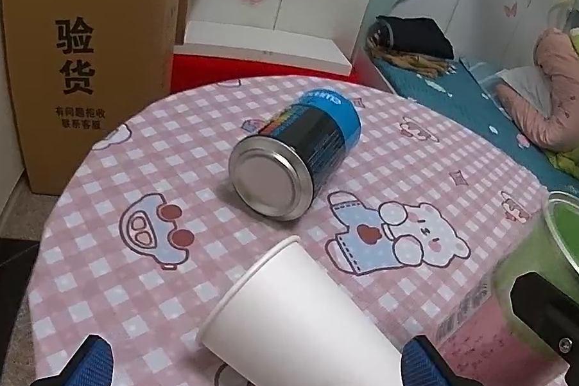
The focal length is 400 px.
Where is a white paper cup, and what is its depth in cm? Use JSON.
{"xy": [286, 326], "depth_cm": 15.8}
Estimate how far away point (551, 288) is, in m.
0.111
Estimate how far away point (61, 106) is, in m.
0.961
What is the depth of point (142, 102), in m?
0.991
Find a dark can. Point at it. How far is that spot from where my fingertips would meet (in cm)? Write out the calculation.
Where the fingertips would meet: at (256, 334), depth ≈ 13.1 cm
Dark can: at (279, 166), depth ≈ 24.6 cm
Forward = object depth - fingertip depth = 24.6 - 13.1 = 11.5 cm
Right of the fingertips ≈ 1.4 cm
Down from the fingertips ≈ -7.5 cm
Total distance = sqrt(forward^2 + right^2 + down^2) = sqrt(11.5^2 + 1.4^2 + (-7.5)^2) = 13.8 cm
